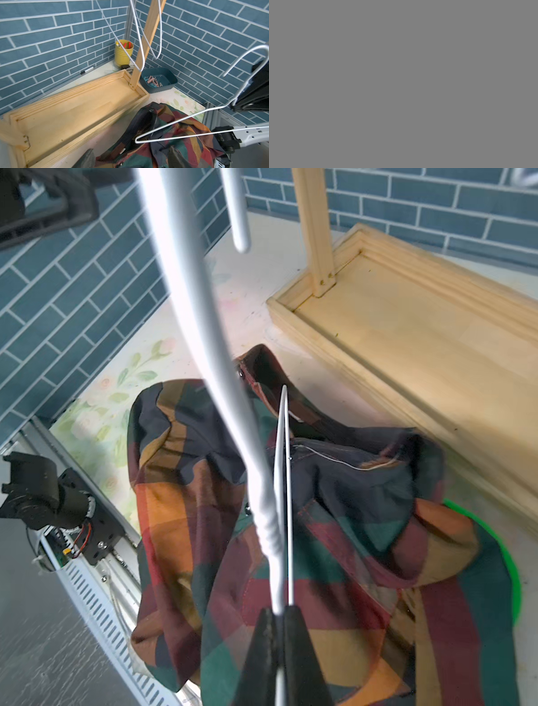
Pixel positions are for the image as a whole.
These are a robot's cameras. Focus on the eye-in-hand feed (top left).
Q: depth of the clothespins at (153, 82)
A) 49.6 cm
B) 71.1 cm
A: B) 71.1 cm
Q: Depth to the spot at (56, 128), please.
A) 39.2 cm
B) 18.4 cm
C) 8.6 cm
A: A) 39.2 cm
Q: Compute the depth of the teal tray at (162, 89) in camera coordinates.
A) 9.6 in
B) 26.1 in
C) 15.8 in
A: B) 26.1 in
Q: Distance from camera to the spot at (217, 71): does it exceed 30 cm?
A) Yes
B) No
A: A) Yes
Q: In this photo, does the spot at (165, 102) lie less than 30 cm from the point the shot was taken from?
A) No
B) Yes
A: A) No
